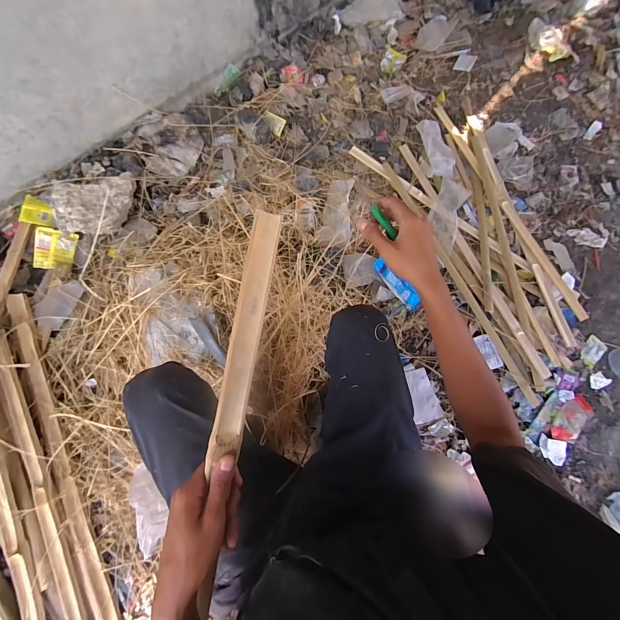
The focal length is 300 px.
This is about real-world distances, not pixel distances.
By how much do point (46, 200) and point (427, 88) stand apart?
4.642 ft

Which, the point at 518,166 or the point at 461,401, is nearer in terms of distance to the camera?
the point at 461,401

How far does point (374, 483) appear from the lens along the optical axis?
52.2 cm

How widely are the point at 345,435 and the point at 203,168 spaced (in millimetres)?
971

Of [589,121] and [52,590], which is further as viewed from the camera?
[589,121]

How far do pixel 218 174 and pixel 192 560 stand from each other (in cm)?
103.8

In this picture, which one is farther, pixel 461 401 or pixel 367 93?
pixel 367 93

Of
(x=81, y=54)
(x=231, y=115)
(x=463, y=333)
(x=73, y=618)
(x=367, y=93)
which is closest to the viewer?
(x=463, y=333)

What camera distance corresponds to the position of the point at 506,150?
3.636 ft

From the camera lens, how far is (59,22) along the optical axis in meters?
0.714

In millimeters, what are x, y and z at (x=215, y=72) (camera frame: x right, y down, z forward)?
(-342, -859, 1089)

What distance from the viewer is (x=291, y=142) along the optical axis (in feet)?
3.652

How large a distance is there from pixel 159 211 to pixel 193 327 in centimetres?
44.1

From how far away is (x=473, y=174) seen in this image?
3.582 feet

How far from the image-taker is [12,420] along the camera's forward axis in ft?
2.371

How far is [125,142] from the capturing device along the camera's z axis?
983mm

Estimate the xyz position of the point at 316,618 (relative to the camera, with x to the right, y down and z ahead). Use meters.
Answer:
(0.006, 0.274, 0.267)

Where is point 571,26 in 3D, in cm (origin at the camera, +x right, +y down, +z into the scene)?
(108.4, -117.6, 124.6)

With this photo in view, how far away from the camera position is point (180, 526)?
12.82 inches

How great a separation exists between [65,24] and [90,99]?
17.3 centimetres

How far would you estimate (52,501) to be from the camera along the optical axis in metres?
0.702

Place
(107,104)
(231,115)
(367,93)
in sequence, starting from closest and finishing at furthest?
(107,104), (231,115), (367,93)

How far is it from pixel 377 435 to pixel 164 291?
636 millimetres
